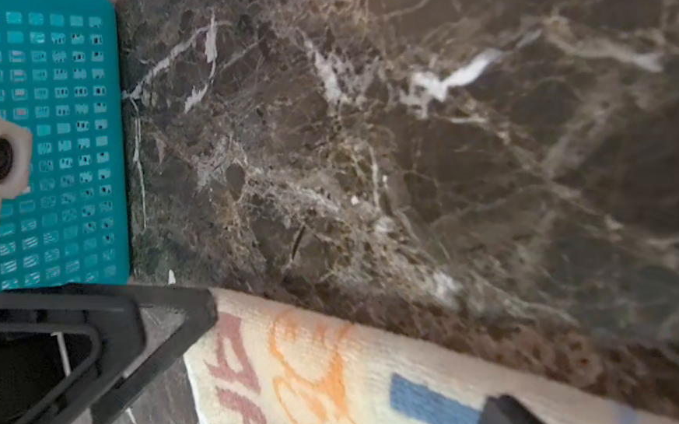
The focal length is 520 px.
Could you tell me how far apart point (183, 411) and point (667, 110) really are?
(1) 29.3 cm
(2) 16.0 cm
(1)
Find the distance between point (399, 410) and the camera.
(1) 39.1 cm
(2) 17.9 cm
(2)
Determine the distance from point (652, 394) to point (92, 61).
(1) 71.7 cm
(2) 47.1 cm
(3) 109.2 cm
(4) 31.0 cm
(4)
